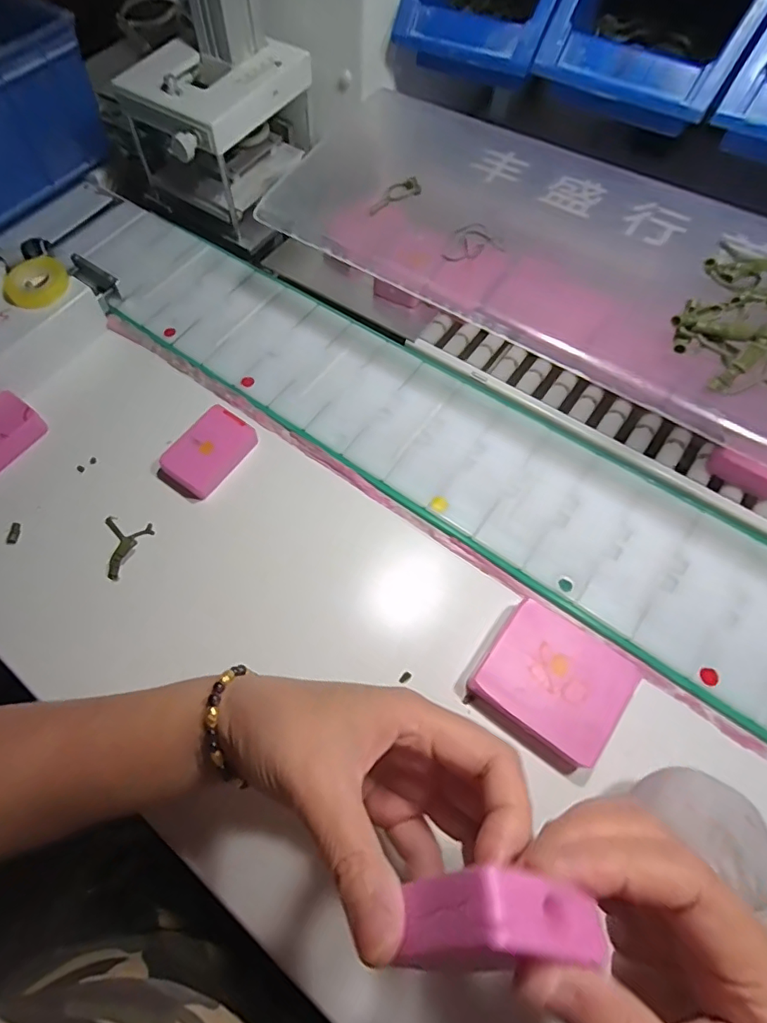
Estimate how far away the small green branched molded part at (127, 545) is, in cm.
38.2
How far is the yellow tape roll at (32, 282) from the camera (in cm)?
44.2
